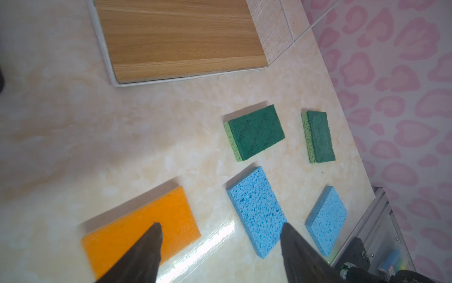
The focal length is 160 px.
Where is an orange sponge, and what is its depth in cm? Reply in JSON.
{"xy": [106, 245], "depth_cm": 17.2}
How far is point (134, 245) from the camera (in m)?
0.076
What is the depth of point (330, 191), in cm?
36.4
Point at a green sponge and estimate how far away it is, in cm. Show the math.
Location: (255, 132)
Endpoints: (248, 114), (262, 150)
Span in the image = √((262 − 248)² + (150 − 114)²) = 39 px
Actual span ≈ 6.7 cm
Distance = focal length × actual span ÷ span in the image = 160 × 6.7 ÷ 39 = 27.5 cm
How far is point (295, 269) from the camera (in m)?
0.077
